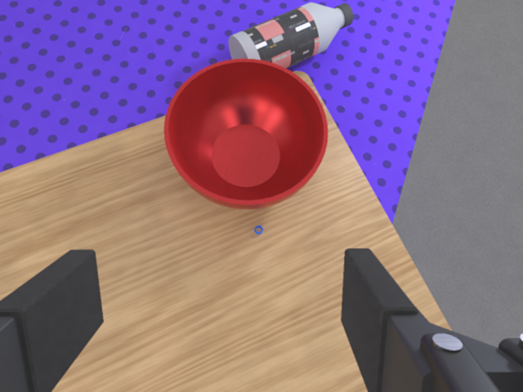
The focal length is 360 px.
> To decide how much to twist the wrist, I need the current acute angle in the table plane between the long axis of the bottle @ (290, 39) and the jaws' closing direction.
Approx. 30 degrees.
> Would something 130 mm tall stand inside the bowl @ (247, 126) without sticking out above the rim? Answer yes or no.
No.
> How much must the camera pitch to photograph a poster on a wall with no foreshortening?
Approx. 72 degrees.
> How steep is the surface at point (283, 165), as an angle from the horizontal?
Approx. 36 degrees.
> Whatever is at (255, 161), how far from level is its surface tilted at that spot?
Approx. 0 degrees.
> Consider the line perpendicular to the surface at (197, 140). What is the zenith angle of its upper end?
Approx. 44 degrees.
